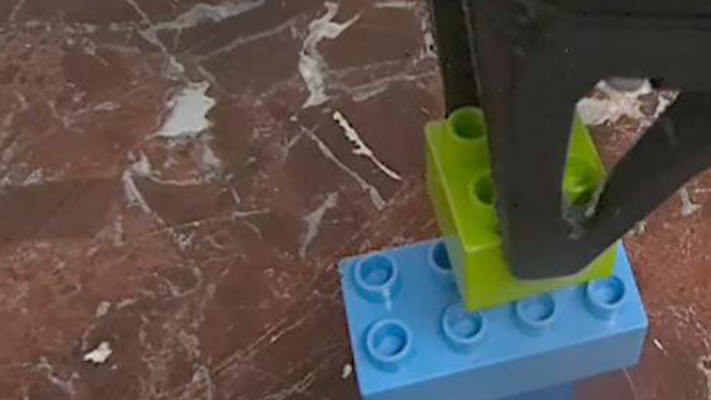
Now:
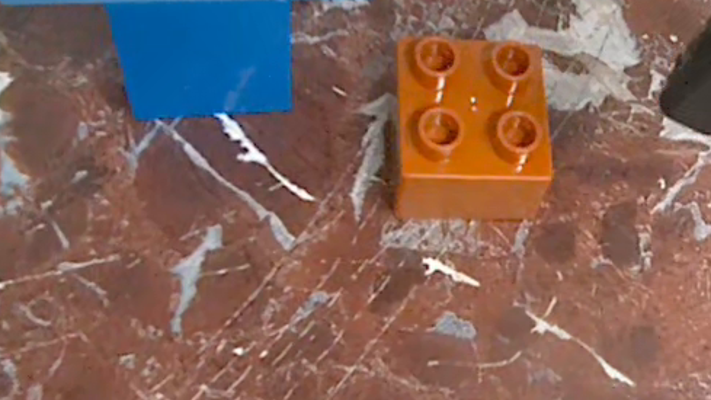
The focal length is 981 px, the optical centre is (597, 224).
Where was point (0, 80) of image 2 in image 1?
[208, 103]
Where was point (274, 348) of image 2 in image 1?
hidden
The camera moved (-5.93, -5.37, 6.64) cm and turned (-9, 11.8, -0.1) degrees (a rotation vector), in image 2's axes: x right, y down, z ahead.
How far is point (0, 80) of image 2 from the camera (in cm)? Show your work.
Same point in image 1: (208, 103)
Lens distortion: small, but non-square pixels can throw off triangulation
Estimated depth ≈ 20.1 cm
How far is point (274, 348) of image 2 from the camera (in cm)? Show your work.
Same point in image 1: hidden, so can't triangulate
Estimated depth ≈ 19.5 cm
